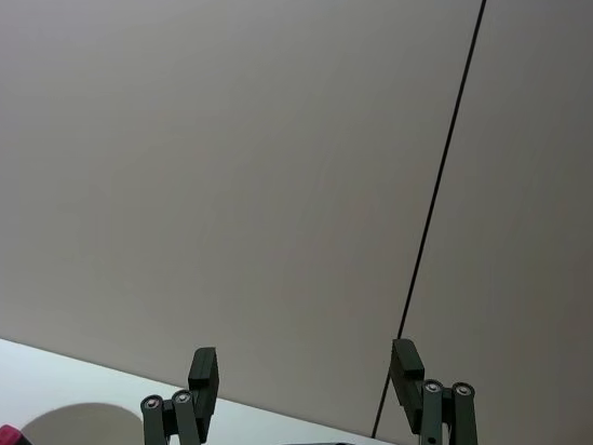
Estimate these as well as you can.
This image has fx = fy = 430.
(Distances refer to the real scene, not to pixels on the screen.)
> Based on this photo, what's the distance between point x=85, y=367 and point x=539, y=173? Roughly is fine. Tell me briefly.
Around 59 cm.
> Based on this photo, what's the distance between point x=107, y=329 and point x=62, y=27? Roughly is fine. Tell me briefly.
Around 37 cm.
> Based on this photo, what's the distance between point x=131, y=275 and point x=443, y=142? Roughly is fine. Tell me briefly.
Around 41 cm.
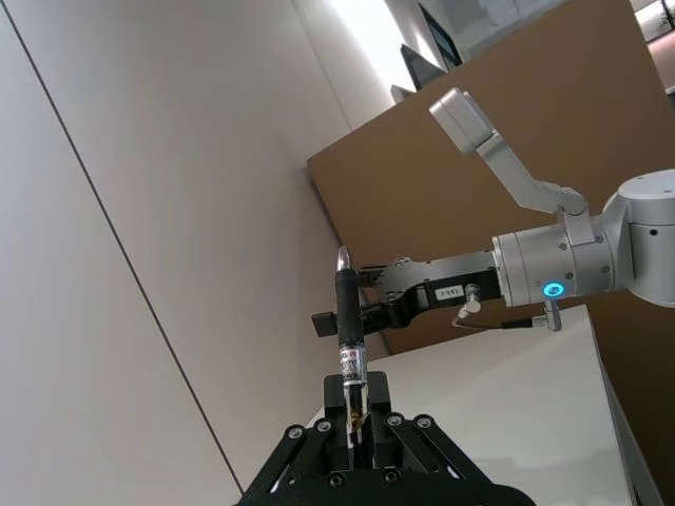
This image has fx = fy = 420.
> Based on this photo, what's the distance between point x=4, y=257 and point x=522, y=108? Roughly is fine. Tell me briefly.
Around 86 cm.
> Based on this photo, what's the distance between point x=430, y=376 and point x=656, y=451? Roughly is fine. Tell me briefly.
Around 49 cm.
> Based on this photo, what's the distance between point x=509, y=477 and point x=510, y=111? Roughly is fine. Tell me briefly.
Around 65 cm.
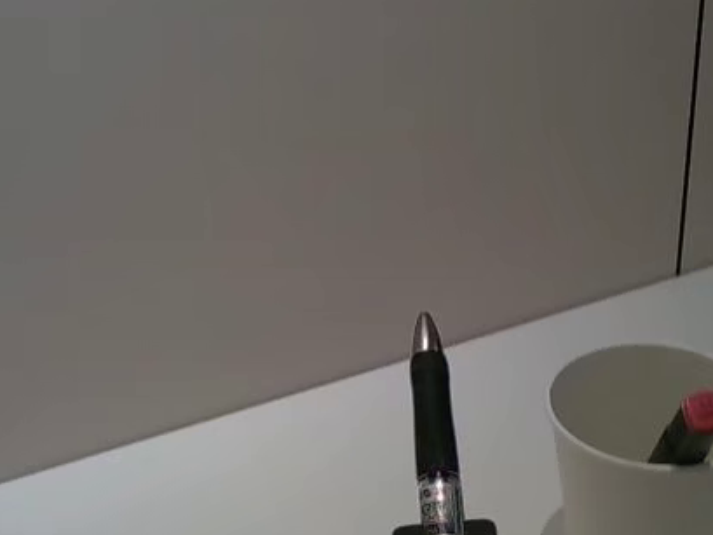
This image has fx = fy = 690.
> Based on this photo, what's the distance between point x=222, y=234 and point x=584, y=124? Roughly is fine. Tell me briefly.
Around 27 cm.
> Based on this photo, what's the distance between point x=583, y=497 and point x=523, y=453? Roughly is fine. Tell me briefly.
Around 14 cm.
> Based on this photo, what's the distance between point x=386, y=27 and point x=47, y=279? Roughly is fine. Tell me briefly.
Around 26 cm.
